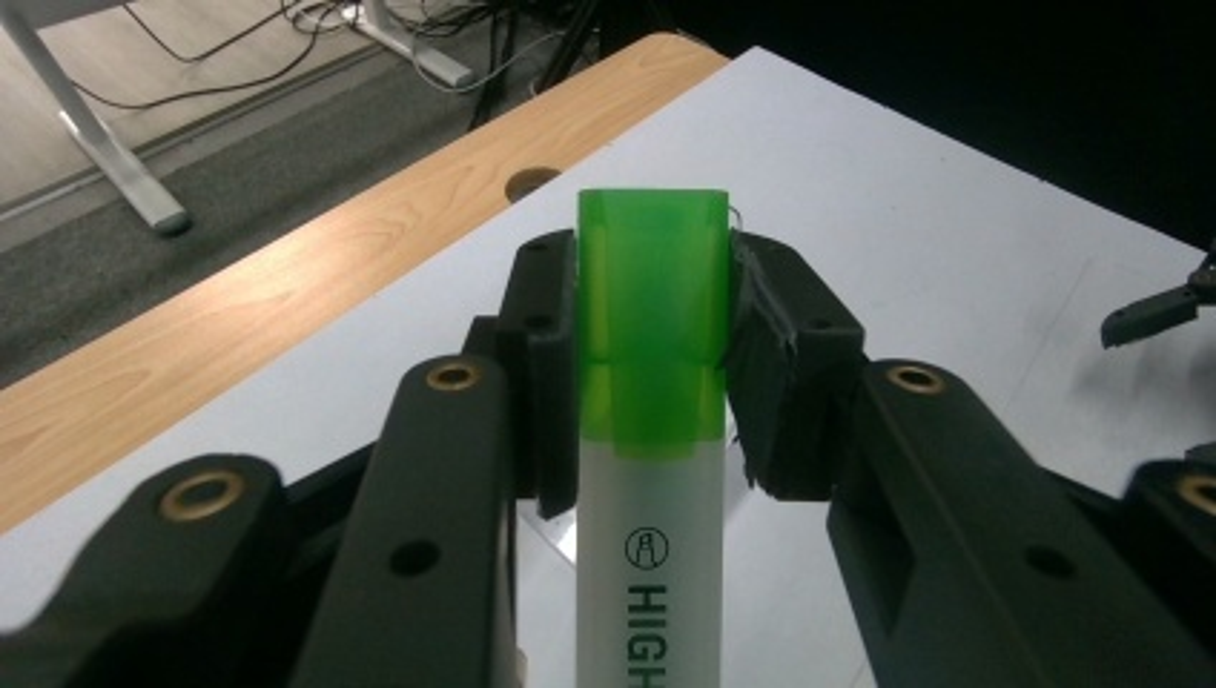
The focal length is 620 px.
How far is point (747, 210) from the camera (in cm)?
40.9
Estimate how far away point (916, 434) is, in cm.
6.9
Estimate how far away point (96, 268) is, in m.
1.201
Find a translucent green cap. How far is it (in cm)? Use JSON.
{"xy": [652, 233], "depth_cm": 10.1}
